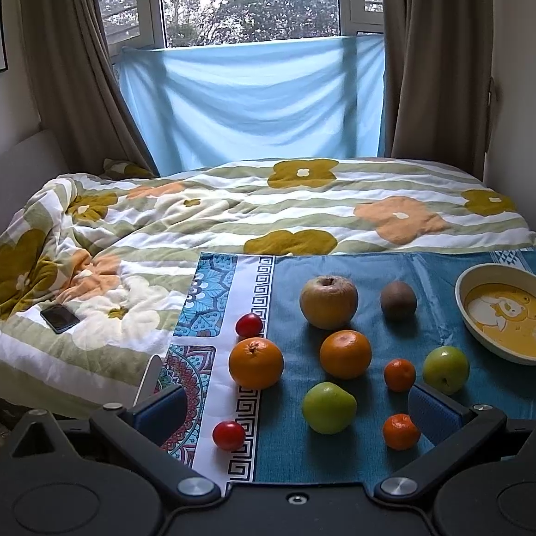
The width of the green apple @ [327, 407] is 5.1 centimeters.
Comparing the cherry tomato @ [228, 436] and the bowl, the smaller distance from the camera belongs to the cherry tomato.
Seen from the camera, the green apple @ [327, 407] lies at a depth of 31.1 centimeters.
